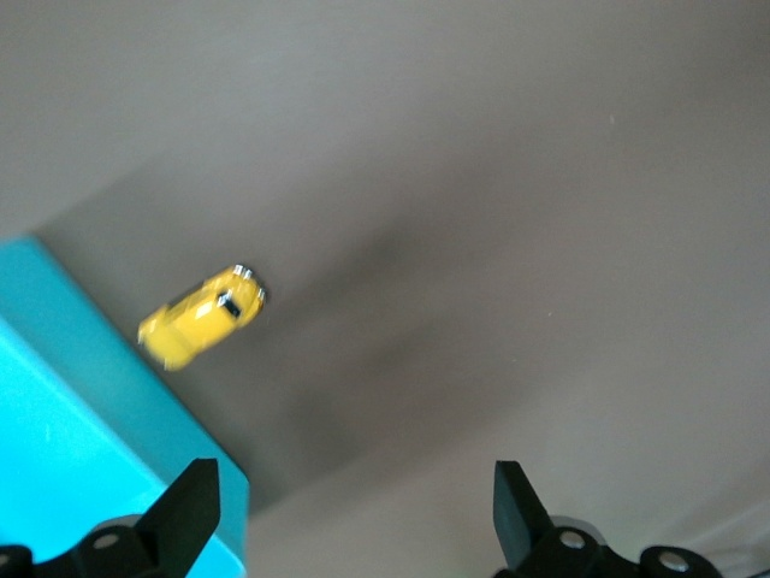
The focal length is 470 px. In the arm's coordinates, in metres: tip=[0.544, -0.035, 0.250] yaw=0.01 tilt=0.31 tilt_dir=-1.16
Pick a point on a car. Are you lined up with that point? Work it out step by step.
Car: at (201, 314)
Where the gripper would land: (338, 257)
Error right in the image ≈ -0.111 m
Error up in the image ≈ -0.031 m
Image right, in the arm's axes = (cos(yaw), sin(yaw)) = (cos(0.01), sin(0.01)) = (1.000, 0.010)
Image up, in the arm's axes = (-sin(yaw), cos(yaw)) = (-0.010, 1.000)
Move = error right * image right + error up * image up = -0.111 * (1.000, 0.010) + (-0.031) * (-0.010, 1.000) = (-0.111, -0.032) m
Goal = tip + move = (0.544, -0.035) + (-0.111, -0.032) = (0.433, -0.067) m
Length of the move = sqrt((-0.111)^2 + (-0.032)^2) = 0.116 m
Lined up (within 0.02 m)? 0.116 >= 0.02, so no
